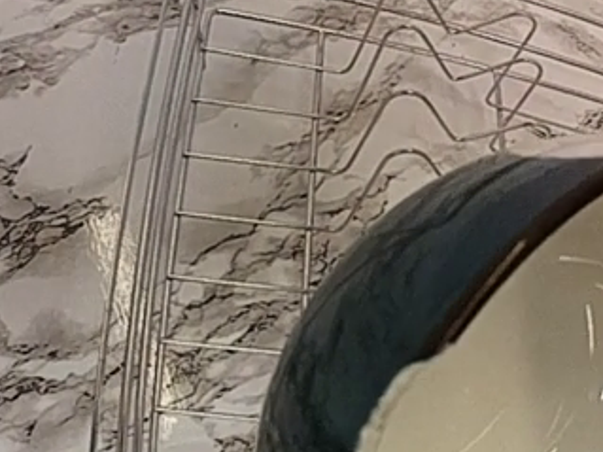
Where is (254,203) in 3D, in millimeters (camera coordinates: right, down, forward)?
(-24, -12, 327)

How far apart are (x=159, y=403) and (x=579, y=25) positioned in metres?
0.393

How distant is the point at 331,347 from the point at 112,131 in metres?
0.272

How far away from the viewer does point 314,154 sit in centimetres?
34.3

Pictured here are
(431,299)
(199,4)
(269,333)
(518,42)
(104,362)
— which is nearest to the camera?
(431,299)

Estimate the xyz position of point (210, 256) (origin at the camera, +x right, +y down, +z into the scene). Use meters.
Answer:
(-0.045, 0.015, 0.312)

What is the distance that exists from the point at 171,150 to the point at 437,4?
0.682ft

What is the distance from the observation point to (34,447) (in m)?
0.263

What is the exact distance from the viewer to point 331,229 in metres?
0.330

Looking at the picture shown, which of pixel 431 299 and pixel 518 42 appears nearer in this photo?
pixel 431 299

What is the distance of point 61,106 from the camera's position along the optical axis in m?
0.319

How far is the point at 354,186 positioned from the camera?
34.4 cm

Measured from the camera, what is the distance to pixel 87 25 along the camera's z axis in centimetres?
33.8

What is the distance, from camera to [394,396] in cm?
6.2

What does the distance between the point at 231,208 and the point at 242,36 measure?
0.350 ft

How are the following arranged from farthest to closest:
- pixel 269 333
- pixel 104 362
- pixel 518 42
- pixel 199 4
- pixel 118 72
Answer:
pixel 518 42 → pixel 199 4 → pixel 118 72 → pixel 269 333 → pixel 104 362

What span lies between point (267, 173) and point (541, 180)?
266mm

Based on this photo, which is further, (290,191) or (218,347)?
(290,191)

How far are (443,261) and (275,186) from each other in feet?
0.873

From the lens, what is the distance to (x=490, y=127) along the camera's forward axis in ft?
1.251

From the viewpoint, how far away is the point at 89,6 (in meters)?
0.342

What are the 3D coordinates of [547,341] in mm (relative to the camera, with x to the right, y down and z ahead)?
(52, 24, 127)
